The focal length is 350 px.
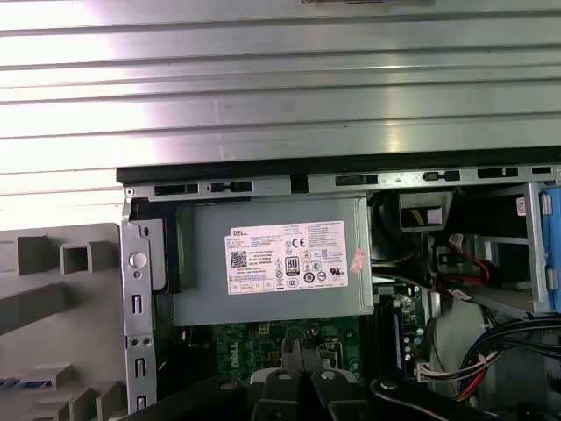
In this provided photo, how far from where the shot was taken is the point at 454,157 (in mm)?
218

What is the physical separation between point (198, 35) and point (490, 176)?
1.076ft

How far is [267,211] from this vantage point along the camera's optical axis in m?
0.224

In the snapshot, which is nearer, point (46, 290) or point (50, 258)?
point (46, 290)

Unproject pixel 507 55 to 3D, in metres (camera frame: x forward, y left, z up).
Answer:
(0.389, -0.259, 0.181)

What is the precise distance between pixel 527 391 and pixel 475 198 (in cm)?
25.6

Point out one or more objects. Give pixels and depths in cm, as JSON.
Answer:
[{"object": "labelled power-supply box", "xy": [273, 264], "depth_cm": 22.4}, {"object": "green motherboard", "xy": [264, 337], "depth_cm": 36.2}]

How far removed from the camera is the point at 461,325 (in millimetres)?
384

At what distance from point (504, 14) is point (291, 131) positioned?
277 mm

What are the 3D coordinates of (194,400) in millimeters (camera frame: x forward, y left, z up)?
(93, 23, -50)

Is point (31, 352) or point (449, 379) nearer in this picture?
point (449, 379)

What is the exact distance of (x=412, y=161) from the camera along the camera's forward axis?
0.216 metres

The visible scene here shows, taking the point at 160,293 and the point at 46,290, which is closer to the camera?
the point at 160,293

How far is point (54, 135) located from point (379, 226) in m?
0.369

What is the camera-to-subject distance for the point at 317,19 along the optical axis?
0.387 metres

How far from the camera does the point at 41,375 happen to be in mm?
344

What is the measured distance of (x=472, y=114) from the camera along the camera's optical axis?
0.388 m

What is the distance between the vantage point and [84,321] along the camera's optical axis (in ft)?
1.200
